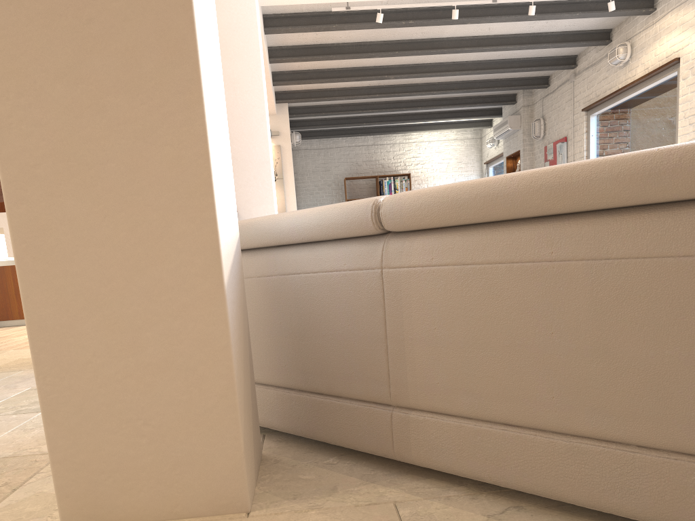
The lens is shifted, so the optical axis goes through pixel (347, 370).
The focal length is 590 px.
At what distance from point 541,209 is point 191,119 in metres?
0.75

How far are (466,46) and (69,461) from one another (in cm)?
721

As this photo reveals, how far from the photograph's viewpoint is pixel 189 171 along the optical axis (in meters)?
1.28

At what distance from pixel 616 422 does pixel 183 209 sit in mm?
999

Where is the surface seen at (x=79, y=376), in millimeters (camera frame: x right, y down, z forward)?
(-610, 14, 1344)

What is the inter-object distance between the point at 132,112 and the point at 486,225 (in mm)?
795

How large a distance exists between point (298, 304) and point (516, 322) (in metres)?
0.72

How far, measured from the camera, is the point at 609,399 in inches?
44.8

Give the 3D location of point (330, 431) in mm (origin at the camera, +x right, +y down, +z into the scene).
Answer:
(-51, 181, 1755)

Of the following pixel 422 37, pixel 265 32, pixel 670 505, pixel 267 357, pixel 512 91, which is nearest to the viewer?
pixel 670 505

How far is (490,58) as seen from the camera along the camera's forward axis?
307 inches

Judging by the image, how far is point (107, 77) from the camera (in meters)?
1.24

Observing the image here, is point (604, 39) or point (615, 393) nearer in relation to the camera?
point (615, 393)

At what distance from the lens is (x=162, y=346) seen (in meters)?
1.35

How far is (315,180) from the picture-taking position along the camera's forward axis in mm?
12102

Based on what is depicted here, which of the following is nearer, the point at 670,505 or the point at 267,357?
the point at 670,505

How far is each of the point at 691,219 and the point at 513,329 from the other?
39cm

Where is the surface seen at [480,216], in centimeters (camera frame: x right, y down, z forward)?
(28, -33, 126)

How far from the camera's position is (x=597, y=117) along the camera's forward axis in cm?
773

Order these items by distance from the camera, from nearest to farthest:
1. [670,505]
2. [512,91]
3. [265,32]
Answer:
[670,505]
[265,32]
[512,91]

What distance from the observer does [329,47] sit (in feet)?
22.5

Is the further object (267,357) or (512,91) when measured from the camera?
(512,91)

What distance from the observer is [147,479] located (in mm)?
1398
